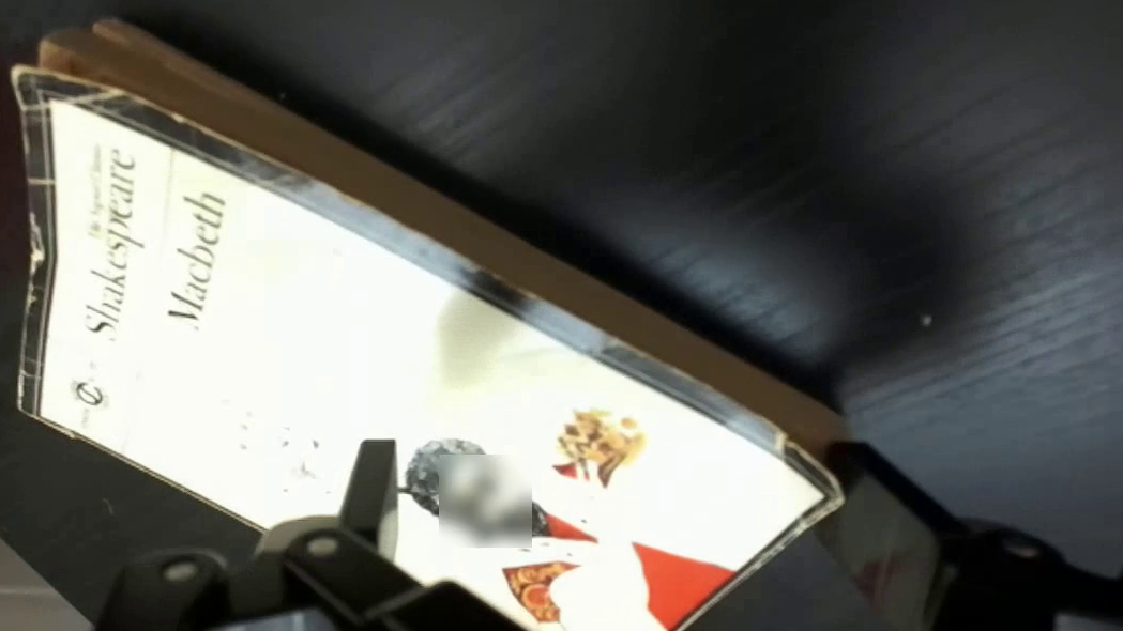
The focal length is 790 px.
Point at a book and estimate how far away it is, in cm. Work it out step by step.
Pixel: (284, 311)
Edge pixels: (29, 192), (745, 576)
Apparent size = sqrt((745 - 29)^2 + (576 - 192)^2) = 812 px
True size ≈ 17.4 cm
Depth = focal length * true size / apparent size = 790 * 17.4 / 812 = 16.9 cm
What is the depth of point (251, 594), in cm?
11.1
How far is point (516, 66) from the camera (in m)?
0.148
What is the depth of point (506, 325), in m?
0.156
